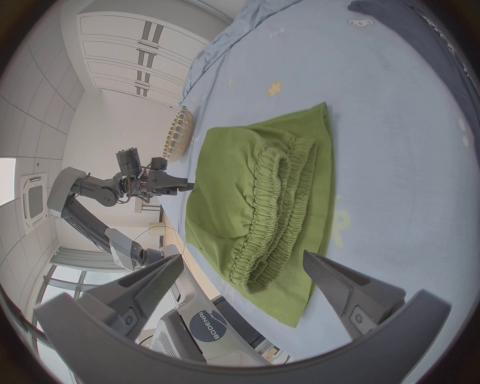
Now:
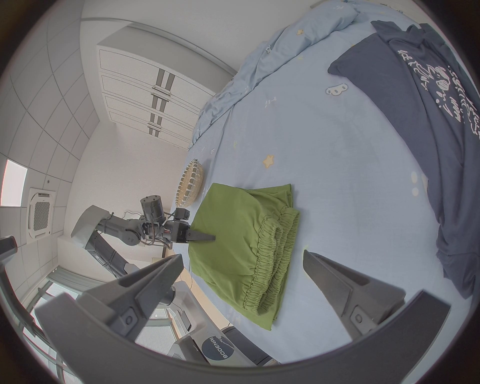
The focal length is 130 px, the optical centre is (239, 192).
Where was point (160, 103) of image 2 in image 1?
[147, 58]
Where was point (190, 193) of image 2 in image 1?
[176, 144]
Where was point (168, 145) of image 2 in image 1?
[158, 104]
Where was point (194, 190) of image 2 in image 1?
[182, 141]
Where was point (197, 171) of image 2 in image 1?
[185, 118]
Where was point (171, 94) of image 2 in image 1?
[159, 47]
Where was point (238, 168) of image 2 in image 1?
[233, 106]
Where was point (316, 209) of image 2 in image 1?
[348, 141]
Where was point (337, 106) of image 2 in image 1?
[363, 35]
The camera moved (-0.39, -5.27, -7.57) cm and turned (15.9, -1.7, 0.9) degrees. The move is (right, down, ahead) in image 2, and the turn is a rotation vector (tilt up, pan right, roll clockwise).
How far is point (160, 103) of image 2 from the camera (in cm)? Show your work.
In image 1: (147, 58)
Lens distortion: too large to triangulate
Depth by eye ≈ 130.4 cm
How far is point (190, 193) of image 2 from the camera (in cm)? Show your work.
In image 1: (176, 144)
Lens distortion: too large to triangulate
Depth by eye ≈ 55.5 cm
